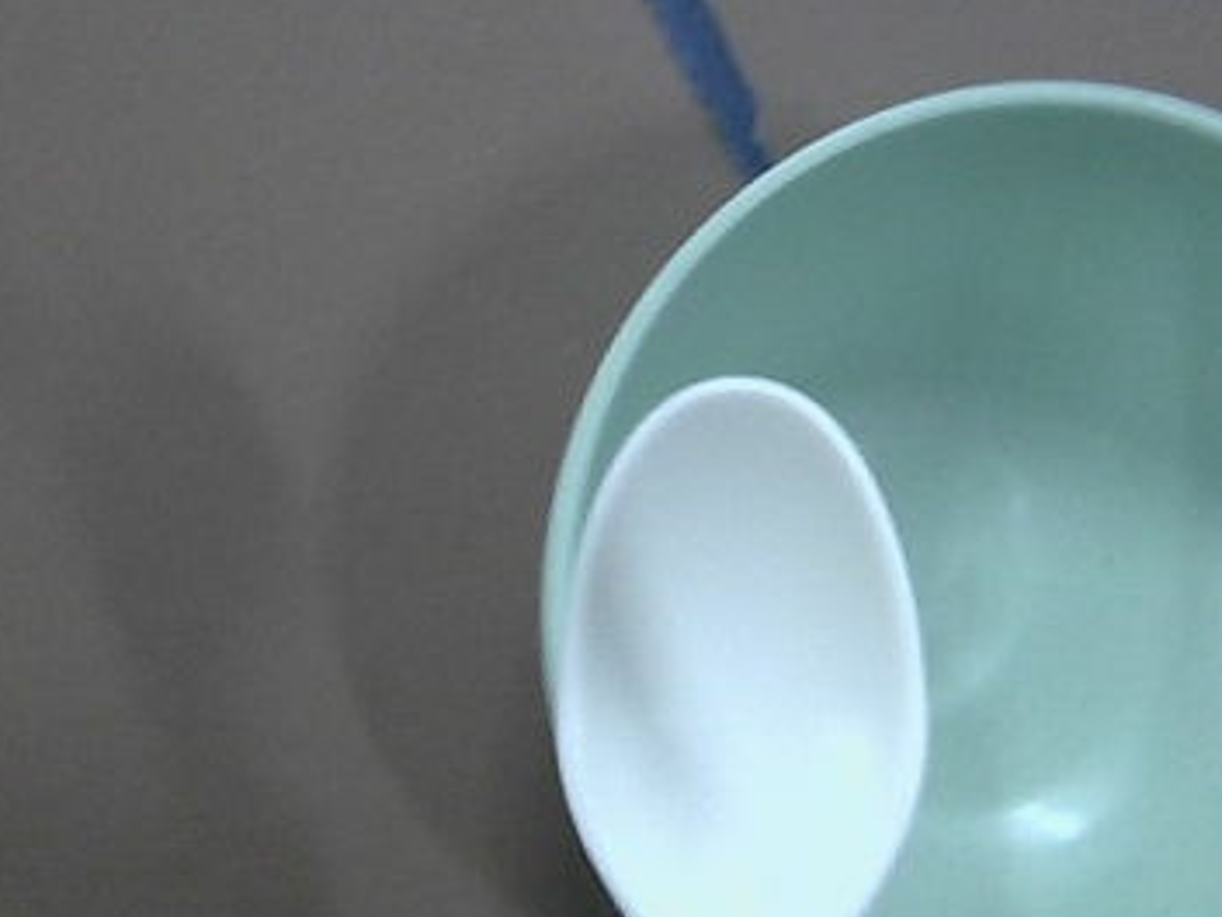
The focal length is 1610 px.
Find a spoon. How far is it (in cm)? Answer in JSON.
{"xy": [748, 835], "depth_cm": 15.7}
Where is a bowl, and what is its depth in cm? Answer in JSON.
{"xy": [1178, 422], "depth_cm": 25.3}
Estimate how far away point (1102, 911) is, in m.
0.24
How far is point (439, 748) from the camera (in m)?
0.26
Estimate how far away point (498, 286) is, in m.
0.27
